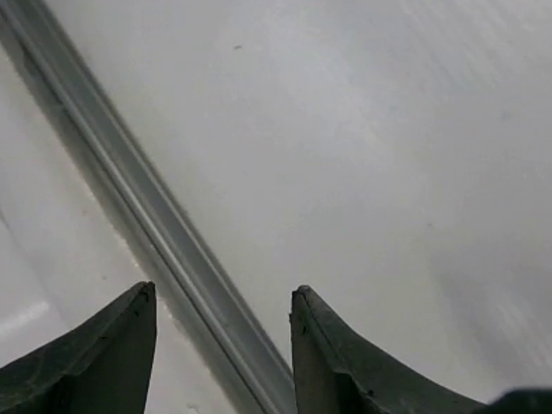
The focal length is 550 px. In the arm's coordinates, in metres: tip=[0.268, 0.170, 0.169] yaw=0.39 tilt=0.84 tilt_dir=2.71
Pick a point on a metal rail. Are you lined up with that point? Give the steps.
Metal rail: at (133, 202)
Going straight down, the gripper lands at: (425, 190)
Gap right in the picture ≈ -0.218 m
Gap up in the picture ≈ -0.041 m
Picture right, in the arm's axes = (cos(yaw), sin(yaw)) = (cos(0.39), sin(0.39)) = (0.925, 0.380)
Picture up, in the arm's axes = (-sin(yaw), cos(yaw)) = (-0.380, 0.925)
Move = gap right · picture right + gap up · picture up = -0.218 · (0.925, 0.380) + (-0.041) · (-0.380, 0.925) = (-0.186, -0.121) m
Goal = tip + move = (0.268, 0.170) + (-0.186, -0.121) = (0.082, 0.049) m
Length of the move = √((-0.186)² + (-0.121)²) = 0.222 m
Lined up (within 0.02 m)? 0.222 ≥ 0.02, so no
